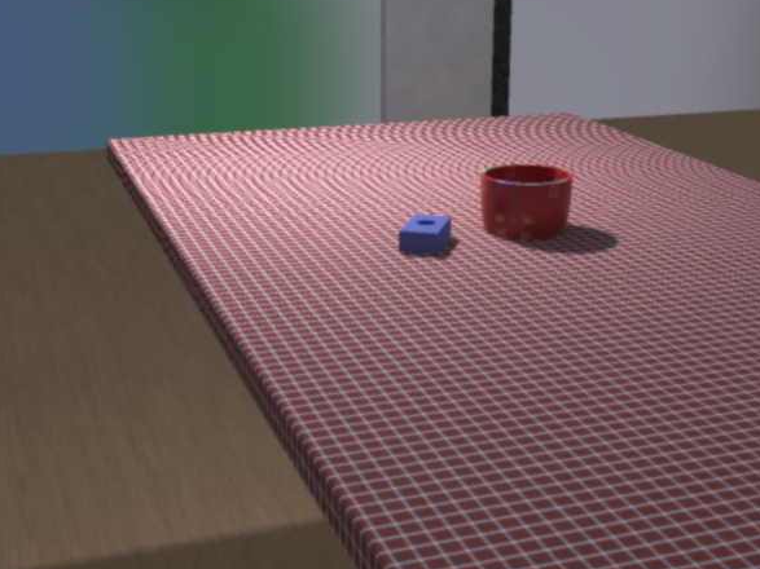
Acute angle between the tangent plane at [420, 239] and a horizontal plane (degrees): 89°
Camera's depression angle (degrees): 18°
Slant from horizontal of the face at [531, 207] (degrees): 87°
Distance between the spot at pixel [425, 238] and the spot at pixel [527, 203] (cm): 10.7 cm
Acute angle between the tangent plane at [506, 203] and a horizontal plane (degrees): 88°
